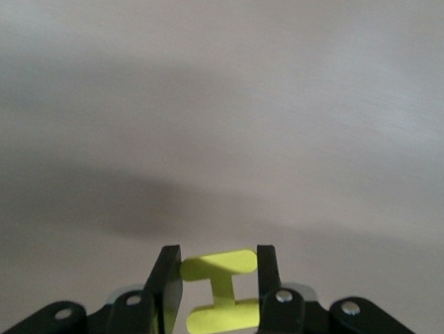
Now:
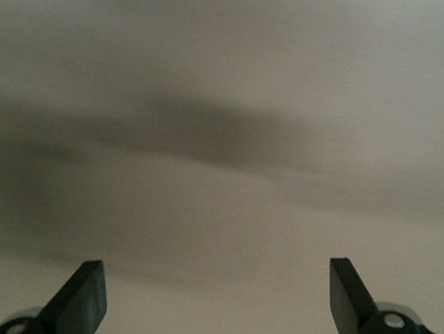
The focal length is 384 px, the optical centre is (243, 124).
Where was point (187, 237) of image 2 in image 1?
out of view
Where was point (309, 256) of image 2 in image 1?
out of view
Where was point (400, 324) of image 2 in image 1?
on the gripper
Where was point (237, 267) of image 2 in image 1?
out of view
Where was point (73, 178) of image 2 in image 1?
out of view
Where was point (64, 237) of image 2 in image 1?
out of view
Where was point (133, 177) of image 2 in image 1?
out of view
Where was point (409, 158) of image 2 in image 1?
out of view
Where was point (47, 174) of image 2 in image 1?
out of view
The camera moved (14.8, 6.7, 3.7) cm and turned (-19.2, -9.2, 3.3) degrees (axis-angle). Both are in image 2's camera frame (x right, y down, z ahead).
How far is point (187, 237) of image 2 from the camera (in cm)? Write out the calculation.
Same point in image 1: out of view, so can't triangulate
Depth ≈ 27.3 cm
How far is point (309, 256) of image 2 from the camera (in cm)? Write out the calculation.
Same point in image 1: out of view, so can't triangulate
Depth ≈ 26.7 cm
